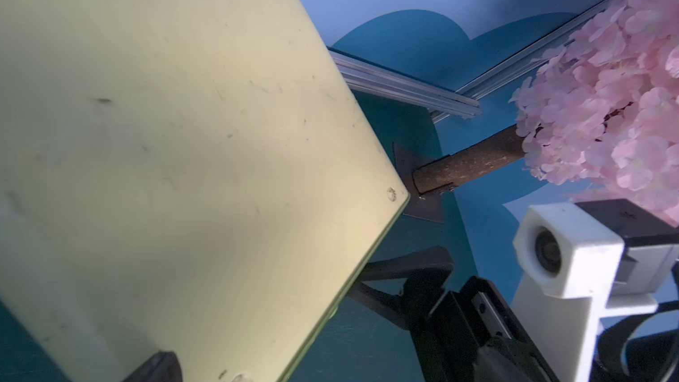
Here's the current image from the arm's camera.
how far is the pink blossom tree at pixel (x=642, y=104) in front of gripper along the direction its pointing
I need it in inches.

about 10.0 in

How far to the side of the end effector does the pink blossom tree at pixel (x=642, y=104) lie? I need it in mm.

right: 331 mm

